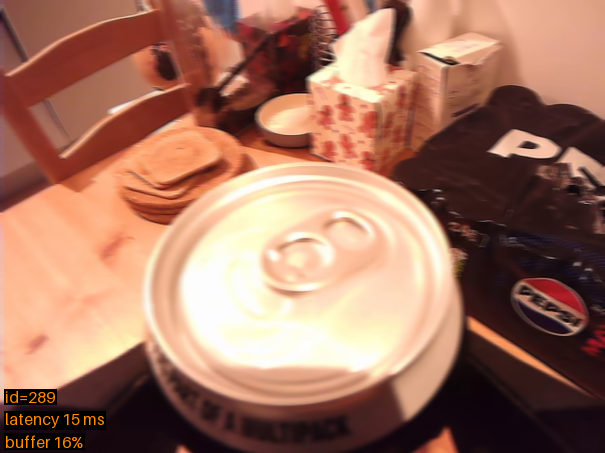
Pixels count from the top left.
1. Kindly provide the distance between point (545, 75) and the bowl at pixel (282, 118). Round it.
It's about 39 cm.
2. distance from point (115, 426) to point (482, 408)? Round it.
About 8 cm.
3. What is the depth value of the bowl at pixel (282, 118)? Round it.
Approximately 72 cm.
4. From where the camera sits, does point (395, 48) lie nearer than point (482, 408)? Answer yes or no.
no
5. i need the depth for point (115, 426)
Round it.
I'd say 8 cm.
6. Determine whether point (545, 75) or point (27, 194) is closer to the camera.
Point (545, 75) is closer.
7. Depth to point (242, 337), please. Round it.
The camera is 7 cm from point (242, 337).
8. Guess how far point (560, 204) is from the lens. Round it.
Estimated at 39 cm.
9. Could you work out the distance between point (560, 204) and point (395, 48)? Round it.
Just about 32 cm.
